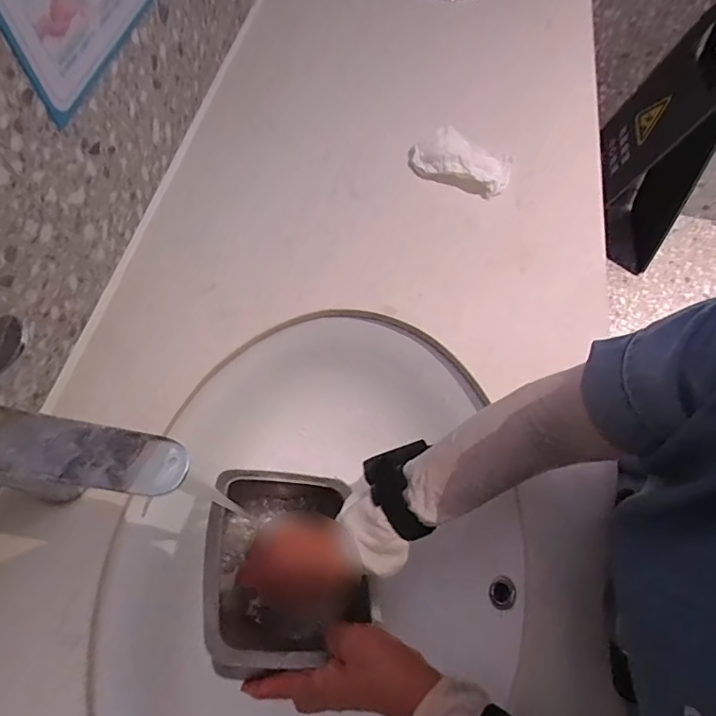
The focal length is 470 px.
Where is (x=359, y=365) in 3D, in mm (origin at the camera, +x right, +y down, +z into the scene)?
(1, 9, 576)

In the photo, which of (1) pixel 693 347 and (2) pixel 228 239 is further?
(2) pixel 228 239

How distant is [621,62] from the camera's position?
126.9 centimetres

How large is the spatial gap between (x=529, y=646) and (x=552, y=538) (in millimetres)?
102

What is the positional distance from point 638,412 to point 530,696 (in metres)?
0.312

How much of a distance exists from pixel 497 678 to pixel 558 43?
1116mm

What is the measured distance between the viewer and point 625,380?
0.293m

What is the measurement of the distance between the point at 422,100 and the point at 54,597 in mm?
1276

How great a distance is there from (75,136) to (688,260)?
5.956 feet

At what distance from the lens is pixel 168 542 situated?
51.8 centimetres

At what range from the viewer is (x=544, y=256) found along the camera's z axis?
2.071ft

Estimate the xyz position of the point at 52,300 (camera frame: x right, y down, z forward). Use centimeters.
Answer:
(-30.2, -5.7, 46.6)

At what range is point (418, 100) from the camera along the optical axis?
4.022 ft

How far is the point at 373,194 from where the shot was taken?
0.631m

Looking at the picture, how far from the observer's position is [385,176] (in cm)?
63.8

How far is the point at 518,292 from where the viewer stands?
24.93 inches

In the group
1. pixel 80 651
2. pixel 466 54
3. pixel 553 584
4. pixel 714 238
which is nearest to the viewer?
pixel 80 651

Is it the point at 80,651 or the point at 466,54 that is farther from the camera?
the point at 466,54

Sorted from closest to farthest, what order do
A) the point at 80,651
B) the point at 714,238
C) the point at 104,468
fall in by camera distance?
the point at 104,468
the point at 80,651
the point at 714,238

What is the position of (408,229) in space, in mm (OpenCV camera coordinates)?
(68, -174, 639)

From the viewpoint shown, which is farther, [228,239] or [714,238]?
[714,238]

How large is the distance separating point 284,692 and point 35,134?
51.5cm

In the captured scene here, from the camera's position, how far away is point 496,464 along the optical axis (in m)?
0.370
